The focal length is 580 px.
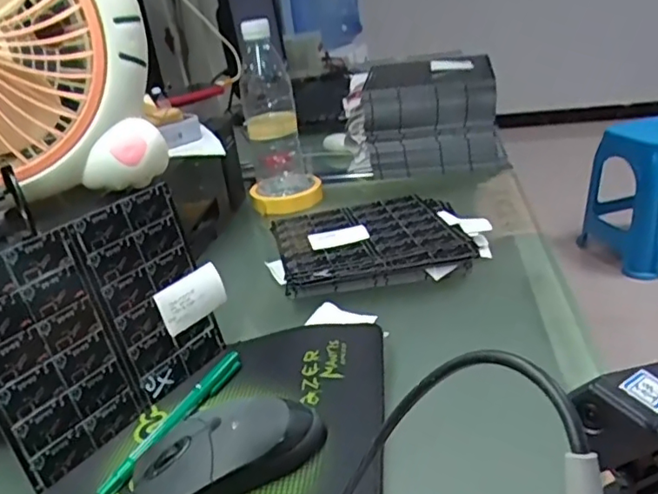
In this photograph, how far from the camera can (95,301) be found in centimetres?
37.9

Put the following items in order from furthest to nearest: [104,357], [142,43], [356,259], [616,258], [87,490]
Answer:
[616,258] > [356,259] > [142,43] > [104,357] > [87,490]

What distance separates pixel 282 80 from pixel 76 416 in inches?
17.69

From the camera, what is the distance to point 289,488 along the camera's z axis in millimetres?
332

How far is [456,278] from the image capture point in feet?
1.742

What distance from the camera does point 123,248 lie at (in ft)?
1.297

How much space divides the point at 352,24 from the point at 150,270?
1543mm

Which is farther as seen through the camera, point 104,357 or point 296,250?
point 296,250

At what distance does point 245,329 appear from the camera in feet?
2.408

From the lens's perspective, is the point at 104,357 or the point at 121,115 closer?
the point at 104,357

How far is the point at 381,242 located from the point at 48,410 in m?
0.313

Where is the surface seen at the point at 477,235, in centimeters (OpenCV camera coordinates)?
(14.5, -1.1, 56.6)

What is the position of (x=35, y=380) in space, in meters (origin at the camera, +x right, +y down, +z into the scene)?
(-0.176, 0.080, 0.348)

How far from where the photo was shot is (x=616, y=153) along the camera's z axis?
2.146 meters

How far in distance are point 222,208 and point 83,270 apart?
34.4 cm

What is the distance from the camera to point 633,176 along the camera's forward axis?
2.152 metres

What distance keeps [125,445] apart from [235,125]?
18.34 inches

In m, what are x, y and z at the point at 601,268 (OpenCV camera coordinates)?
(0.973, 0.076, 2.075)

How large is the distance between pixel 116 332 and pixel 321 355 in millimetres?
143

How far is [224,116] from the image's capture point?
746mm

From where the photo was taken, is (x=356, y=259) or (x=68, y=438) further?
(x=356, y=259)

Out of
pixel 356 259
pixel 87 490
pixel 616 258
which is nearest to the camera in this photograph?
pixel 87 490

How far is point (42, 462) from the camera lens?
1.152ft
